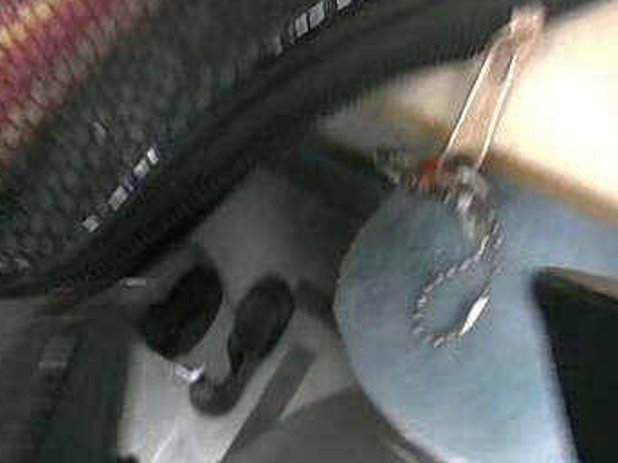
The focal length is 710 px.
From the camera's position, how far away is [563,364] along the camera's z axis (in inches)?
3.90

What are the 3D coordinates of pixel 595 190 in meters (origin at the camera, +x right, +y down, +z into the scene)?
(0.057, -0.008, 0.146)

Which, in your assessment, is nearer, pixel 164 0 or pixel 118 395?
pixel 118 395

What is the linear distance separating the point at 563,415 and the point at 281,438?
25.9cm

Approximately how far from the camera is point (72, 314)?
0.271ft

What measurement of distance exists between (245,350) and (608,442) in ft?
2.598

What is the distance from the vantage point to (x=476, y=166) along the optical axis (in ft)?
0.526

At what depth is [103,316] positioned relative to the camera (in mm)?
86

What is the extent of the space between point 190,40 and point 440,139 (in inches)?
2.38

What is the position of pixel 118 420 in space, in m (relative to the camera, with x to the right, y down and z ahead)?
(-0.024, 0.024, 0.088)

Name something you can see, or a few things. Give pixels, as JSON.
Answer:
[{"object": "small grey round pouch", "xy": [478, 326]}]

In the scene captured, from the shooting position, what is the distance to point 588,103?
14.9cm

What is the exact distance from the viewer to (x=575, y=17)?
0.152 metres

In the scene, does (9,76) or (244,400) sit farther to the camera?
(244,400)

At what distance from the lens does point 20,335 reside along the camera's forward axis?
78mm

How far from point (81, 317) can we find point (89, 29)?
106 millimetres

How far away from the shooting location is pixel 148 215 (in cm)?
16.0
